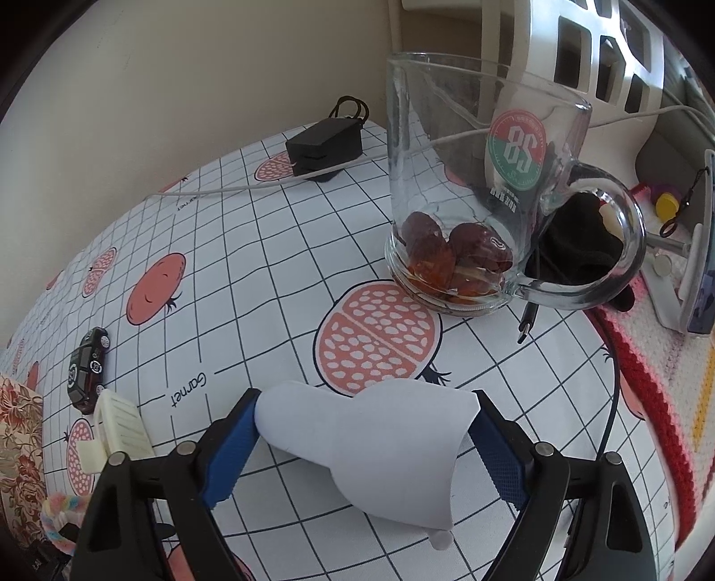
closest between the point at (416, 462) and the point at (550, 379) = point at (416, 462)
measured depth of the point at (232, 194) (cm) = 23.0
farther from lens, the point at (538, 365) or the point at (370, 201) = point at (370, 201)
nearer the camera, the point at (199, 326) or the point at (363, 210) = point at (199, 326)
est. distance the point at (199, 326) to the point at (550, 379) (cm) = 20.9
